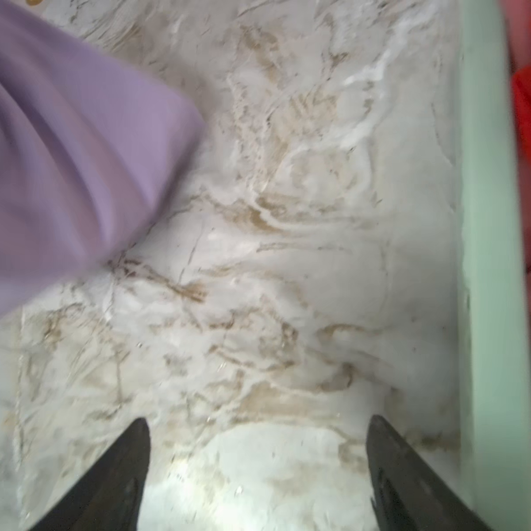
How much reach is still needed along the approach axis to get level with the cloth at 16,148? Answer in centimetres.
8.9 centimetres
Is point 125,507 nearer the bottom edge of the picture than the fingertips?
Yes
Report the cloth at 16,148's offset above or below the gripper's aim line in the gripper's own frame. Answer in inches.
Up by 2.7 inches
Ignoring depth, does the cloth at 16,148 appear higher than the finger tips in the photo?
Yes
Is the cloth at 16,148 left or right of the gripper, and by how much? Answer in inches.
Left by 4.5 inches
